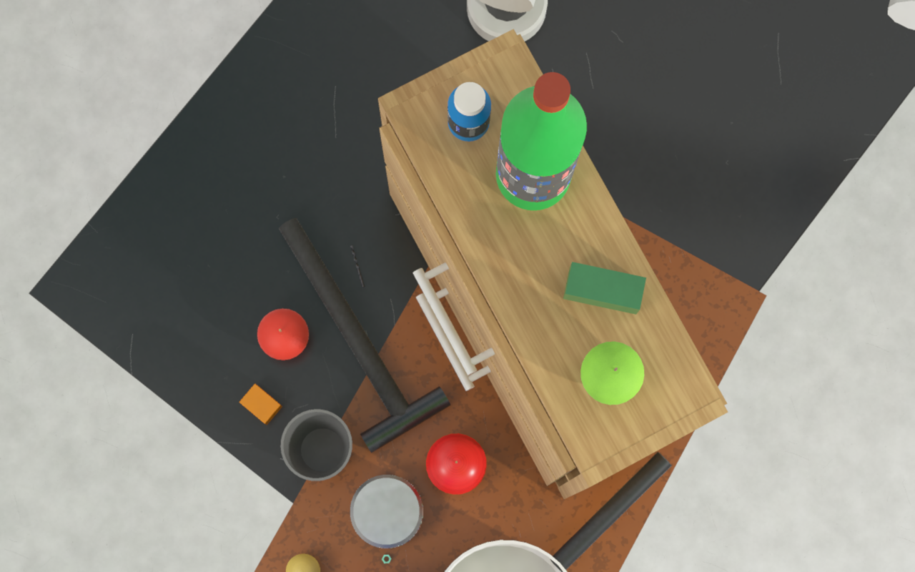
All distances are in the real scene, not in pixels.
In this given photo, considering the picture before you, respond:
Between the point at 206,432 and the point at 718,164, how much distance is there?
2.307 feet

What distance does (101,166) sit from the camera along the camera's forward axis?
2.938m

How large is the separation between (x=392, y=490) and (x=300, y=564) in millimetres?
136

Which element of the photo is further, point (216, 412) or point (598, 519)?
point (216, 412)

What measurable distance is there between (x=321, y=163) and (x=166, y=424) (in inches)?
39.69

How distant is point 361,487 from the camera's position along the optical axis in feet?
6.241

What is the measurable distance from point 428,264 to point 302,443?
26.1cm

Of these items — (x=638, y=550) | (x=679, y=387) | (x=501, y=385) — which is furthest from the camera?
(x=638, y=550)

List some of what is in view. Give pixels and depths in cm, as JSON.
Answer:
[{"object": "hammer", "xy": [362, 348], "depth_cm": 193.7}, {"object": "bottle", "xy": [469, 111], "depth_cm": 156.2}]

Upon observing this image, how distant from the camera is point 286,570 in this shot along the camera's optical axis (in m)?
1.894

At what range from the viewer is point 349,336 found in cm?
194.1

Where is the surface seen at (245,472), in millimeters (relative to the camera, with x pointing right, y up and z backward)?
(-371, -326, -2850)

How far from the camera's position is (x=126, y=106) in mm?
2956

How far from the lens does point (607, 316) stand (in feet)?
5.313

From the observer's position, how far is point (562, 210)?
163.6 centimetres

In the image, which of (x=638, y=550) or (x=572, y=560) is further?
(x=638, y=550)

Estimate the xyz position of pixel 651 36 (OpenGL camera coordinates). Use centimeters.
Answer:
(24.2, 31.1, -203.0)

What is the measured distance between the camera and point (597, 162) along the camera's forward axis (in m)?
2.003
